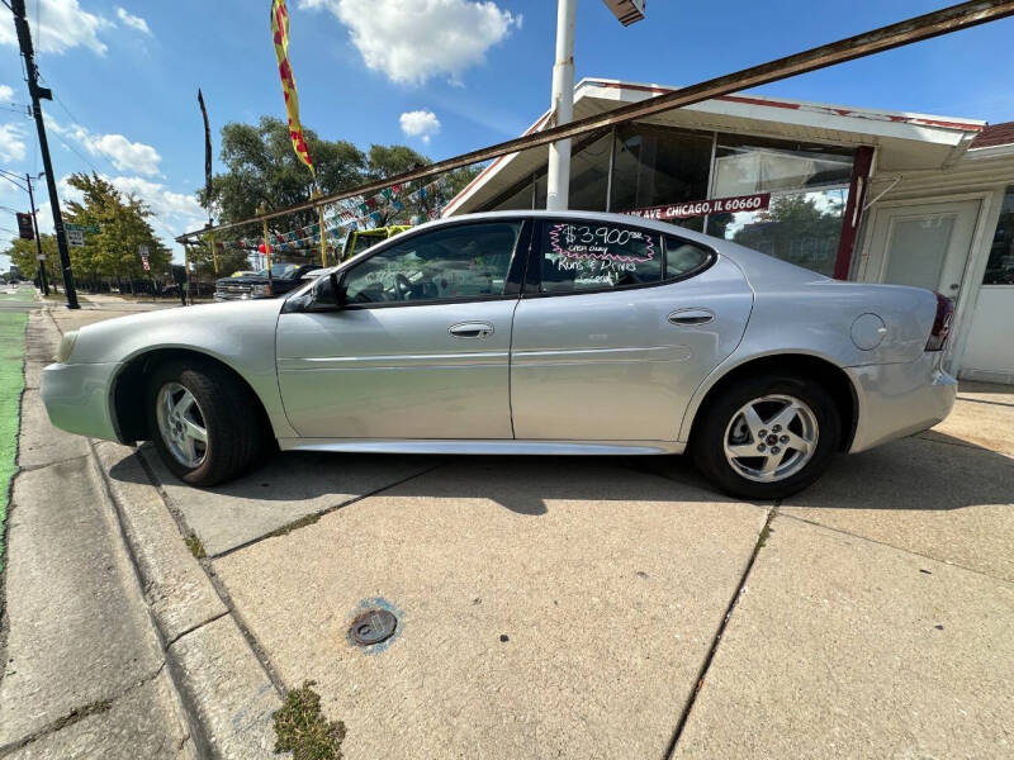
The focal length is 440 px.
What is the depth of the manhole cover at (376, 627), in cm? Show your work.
Edges: (349, 627), (397, 627)
Actual size ≈ 16.9 cm
Apparent size = 397 − 349 = 48 px
Distance from the camera = focal length × actual size / apparent size = 440 × 16.9 / 48 = 154.9 cm
